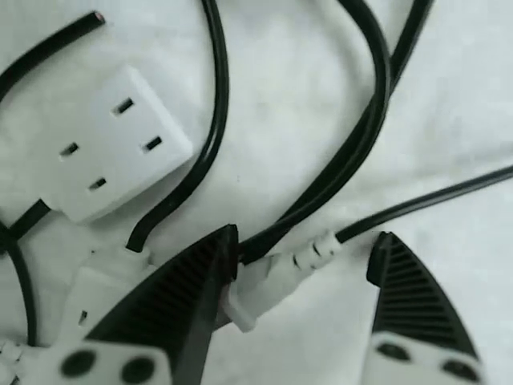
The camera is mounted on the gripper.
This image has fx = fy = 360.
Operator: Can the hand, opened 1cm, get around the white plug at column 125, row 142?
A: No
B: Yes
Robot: A
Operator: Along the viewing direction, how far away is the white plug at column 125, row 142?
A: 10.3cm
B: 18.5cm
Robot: A
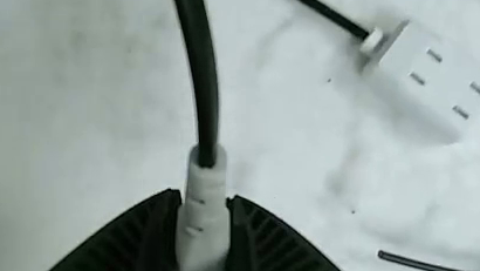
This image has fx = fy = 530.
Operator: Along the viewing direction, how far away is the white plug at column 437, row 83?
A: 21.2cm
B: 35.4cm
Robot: A
